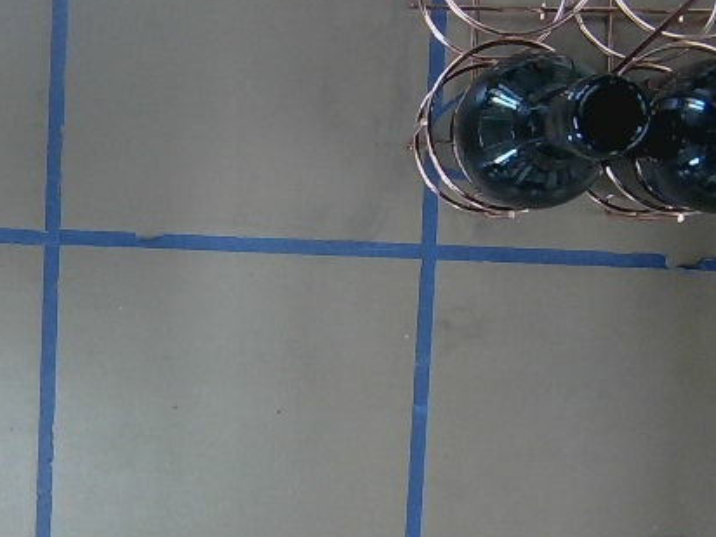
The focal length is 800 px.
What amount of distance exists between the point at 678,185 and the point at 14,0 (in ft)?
1.354

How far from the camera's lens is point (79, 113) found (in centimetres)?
51.2

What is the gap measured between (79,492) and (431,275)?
0.273 meters

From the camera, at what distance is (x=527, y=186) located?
35.2cm

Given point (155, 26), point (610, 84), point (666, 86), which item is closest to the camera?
point (610, 84)

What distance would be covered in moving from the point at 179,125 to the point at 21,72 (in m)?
0.107

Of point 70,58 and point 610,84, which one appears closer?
point 610,84

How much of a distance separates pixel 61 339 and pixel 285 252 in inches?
6.20

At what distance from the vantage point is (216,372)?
20.65 inches

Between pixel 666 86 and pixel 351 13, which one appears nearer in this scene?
pixel 666 86

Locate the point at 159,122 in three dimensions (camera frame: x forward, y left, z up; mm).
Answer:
(513, 128, 94)

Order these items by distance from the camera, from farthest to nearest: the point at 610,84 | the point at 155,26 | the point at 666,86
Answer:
1. the point at 155,26
2. the point at 666,86
3. the point at 610,84

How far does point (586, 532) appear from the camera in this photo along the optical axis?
536 millimetres

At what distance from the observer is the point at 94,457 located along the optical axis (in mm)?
526

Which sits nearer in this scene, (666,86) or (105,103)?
(666,86)

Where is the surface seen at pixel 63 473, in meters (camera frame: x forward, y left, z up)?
(0.527, 0.194, -0.135)

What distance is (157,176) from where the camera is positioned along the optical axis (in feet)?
1.691

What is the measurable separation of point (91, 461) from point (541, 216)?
33.6cm

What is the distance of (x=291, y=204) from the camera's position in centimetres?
51.8

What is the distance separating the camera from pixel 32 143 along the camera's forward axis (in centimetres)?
51.3

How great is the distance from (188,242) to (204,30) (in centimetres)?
13.6

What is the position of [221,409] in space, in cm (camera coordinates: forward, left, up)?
(52.6, 9.0, -9.2)

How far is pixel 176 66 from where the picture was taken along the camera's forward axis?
511mm
